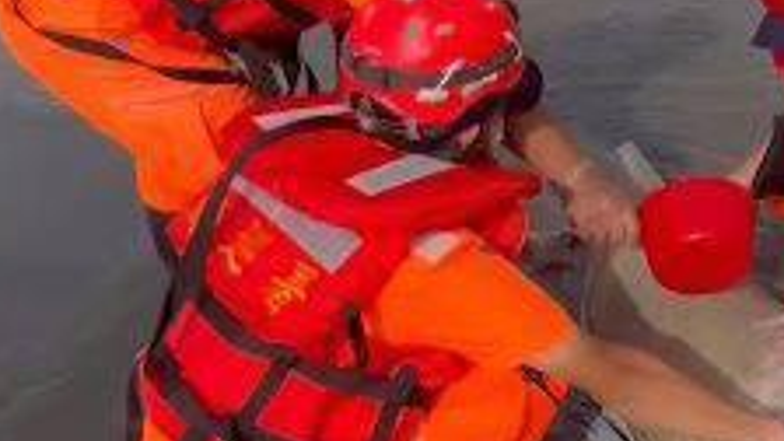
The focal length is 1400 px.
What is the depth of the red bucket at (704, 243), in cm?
274.8
